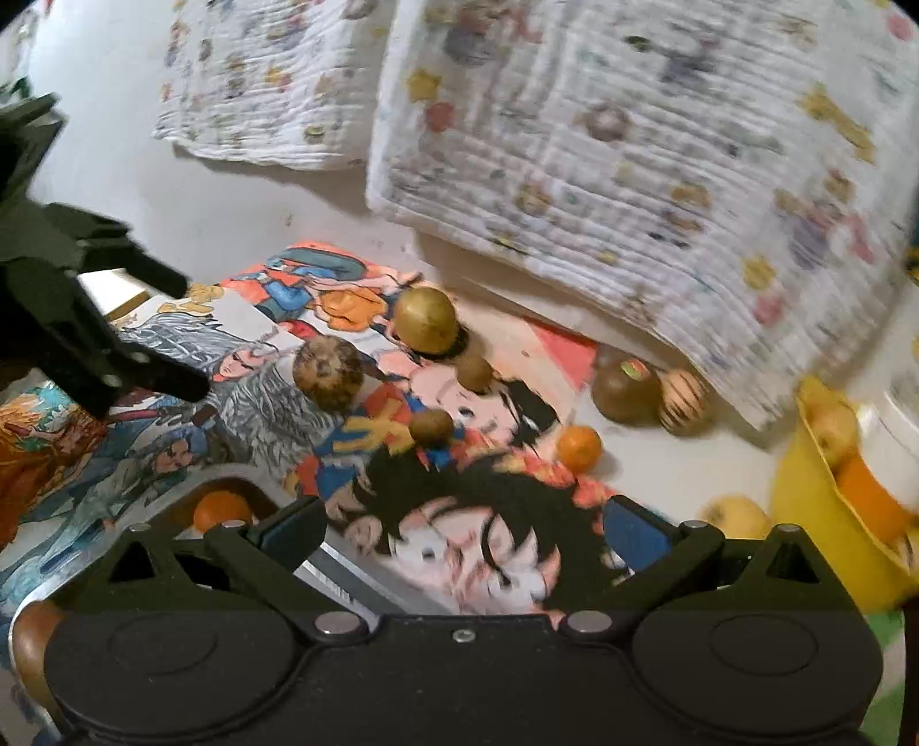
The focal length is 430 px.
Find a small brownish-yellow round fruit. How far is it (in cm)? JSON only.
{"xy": [425, 322], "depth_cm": 33.8}
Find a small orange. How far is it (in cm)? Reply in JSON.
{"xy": [579, 446], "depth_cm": 28.1}
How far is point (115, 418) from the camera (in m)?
0.23
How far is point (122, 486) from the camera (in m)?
0.21
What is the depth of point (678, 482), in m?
0.31
